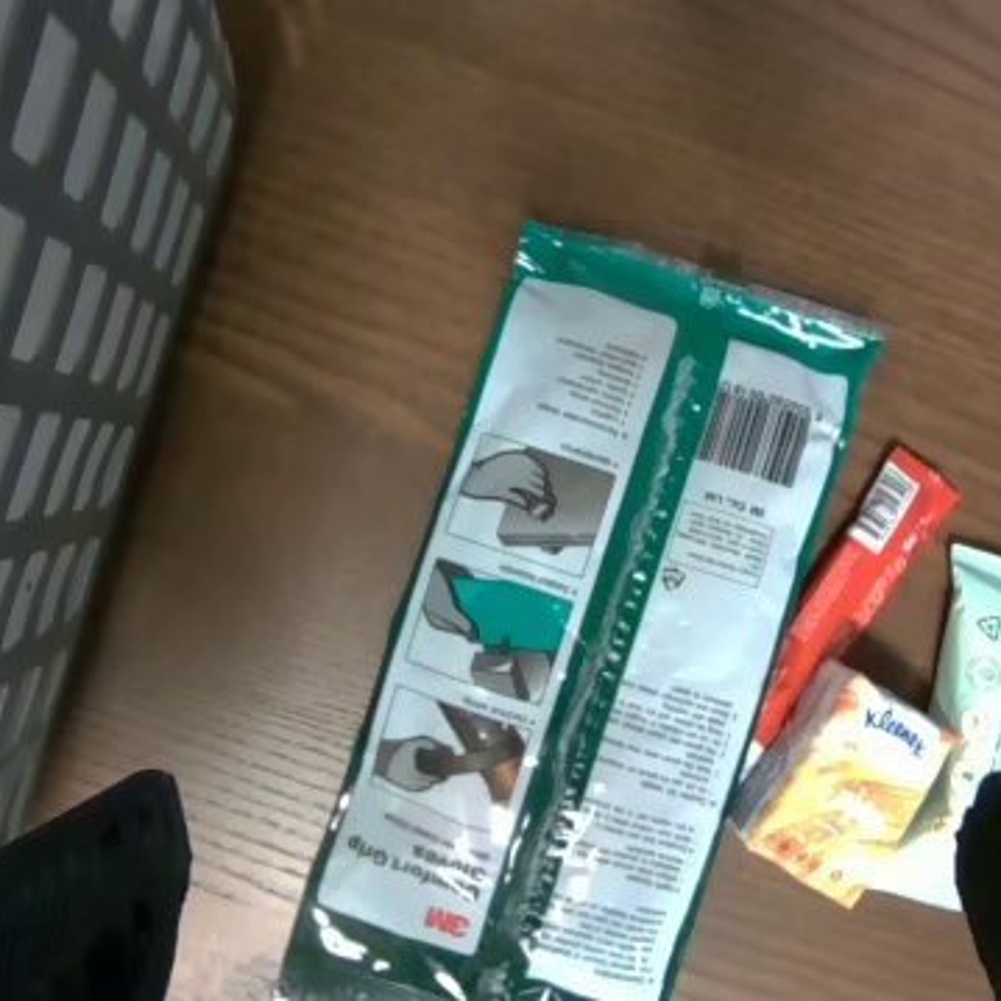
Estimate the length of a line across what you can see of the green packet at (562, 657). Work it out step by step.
Real size ≈ 13.1 cm
Edge pixels: (403, 605), (753, 719)
Size in the image = √((753 − 403)² + (719 − 605)²) = 368 px
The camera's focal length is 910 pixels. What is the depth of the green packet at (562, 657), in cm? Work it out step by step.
Depth = focal length × real size ÷ size in the image = 910 × 13.1 ÷ 368 = 32.4 cm
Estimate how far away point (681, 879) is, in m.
0.323
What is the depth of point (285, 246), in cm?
33.4
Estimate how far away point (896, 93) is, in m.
0.354
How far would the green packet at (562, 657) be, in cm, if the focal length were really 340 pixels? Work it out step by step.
Depth = focal length × real size ÷ size in the image = 340 × 13.1 ÷ 368 = 12.1 cm
